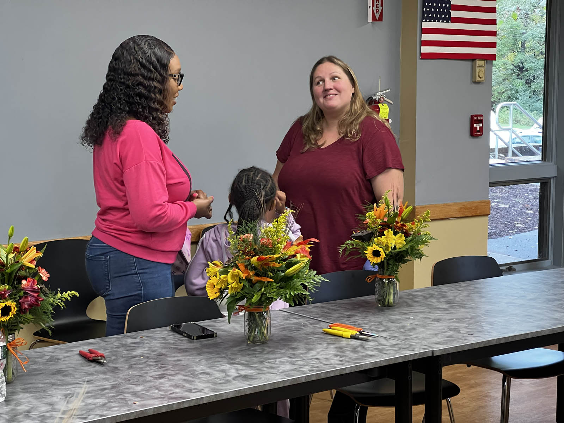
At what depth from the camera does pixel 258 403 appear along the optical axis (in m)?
1.74

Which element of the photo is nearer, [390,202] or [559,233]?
[390,202]

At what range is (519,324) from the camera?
89.1 inches

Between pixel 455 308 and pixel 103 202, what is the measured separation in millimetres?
1398

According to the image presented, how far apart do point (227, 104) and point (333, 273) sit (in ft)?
5.64

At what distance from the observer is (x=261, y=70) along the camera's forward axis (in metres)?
4.31

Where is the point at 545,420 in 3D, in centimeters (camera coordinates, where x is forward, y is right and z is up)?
(346, 138, -109)

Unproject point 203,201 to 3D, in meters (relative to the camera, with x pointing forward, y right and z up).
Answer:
(2.78, -0.33, 0.04)

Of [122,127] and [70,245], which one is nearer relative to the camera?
[122,127]

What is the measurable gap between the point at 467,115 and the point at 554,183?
1500 millimetres

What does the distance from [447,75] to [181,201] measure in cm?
297

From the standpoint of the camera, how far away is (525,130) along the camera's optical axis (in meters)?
5.82

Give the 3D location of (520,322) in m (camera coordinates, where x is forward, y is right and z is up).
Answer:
(2.29, 0.83, -0.39)

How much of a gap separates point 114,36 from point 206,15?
0.60m

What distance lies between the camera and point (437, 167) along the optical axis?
16.2 ft

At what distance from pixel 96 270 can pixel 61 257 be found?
120cm

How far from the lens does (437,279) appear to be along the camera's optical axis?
324cm

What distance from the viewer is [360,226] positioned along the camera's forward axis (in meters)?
2.62

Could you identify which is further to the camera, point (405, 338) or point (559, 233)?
point (559, 233)

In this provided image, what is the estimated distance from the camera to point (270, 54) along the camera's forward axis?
170 inches

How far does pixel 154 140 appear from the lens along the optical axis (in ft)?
7.96

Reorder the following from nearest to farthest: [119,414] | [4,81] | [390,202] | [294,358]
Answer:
[119,414], [294,358], [390,202], [4,81]

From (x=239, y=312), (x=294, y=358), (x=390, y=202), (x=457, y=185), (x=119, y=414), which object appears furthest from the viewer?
(x=457, y=185)
